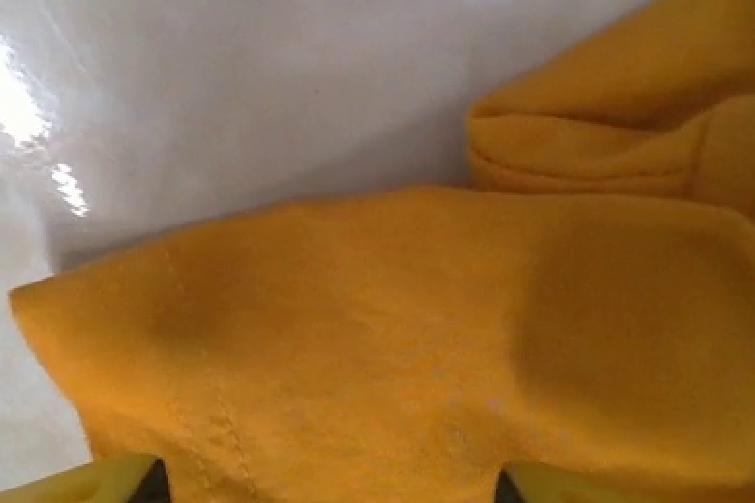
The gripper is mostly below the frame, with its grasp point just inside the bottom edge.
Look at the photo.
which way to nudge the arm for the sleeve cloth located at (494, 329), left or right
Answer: Right
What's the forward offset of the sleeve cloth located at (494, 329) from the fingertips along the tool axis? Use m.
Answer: 0.015 m
